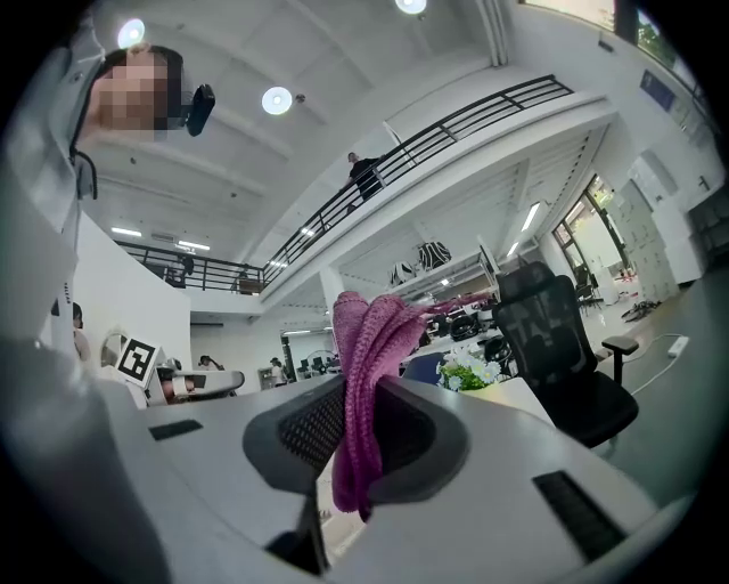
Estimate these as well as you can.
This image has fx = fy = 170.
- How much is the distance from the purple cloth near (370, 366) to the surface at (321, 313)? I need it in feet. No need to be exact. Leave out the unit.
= 20
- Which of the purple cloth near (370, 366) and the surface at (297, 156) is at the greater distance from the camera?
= surface at (297, 156)
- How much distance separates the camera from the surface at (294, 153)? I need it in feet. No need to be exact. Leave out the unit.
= 13
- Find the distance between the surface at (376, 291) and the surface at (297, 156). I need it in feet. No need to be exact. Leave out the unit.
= 15
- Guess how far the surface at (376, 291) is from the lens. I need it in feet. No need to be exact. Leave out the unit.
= 17
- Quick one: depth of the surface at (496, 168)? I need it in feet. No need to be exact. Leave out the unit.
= 5
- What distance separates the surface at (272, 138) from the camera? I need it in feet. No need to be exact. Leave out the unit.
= 11
